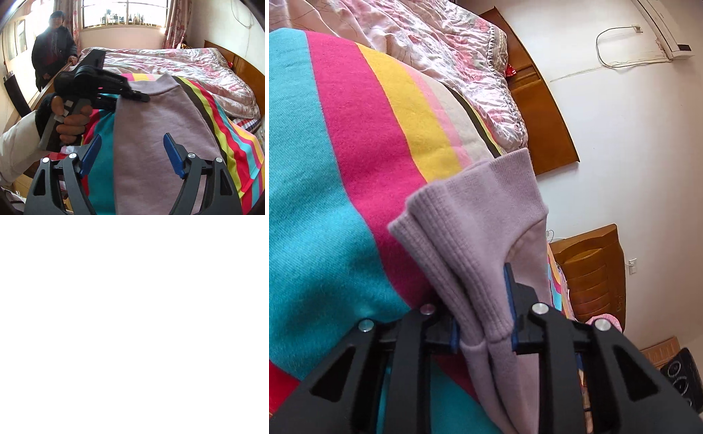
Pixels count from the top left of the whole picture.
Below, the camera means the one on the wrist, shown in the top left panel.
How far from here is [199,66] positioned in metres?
0.986

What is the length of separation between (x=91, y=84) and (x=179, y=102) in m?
0.165

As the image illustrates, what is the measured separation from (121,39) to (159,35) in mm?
718

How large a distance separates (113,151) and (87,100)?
0.092 metres

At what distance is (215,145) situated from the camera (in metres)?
0.138

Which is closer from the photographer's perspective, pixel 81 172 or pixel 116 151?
pixel 81 172

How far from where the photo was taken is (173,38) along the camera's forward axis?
1.412 meters

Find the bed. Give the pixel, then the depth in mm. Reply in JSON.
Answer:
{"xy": [190, 66], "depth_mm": 940}

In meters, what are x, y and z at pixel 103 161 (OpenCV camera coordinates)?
(-0.048, 0.087, 0.148)

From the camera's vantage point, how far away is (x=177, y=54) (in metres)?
1.055

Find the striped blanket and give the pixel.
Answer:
(232, 125)

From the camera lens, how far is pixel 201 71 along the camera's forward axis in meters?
0.884

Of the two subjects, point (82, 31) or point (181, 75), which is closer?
point (181, 75)

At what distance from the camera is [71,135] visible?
13.3 cm

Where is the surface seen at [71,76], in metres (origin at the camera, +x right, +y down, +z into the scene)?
(-0.089, -0.047, 0.122)

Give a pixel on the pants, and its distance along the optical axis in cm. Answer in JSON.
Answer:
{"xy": [159, 132], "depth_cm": 16.4}

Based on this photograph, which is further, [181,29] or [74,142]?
[181,29]

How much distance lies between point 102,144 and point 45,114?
11.3 centimetres

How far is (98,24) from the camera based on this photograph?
1.313 m

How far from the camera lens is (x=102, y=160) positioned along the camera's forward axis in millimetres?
150
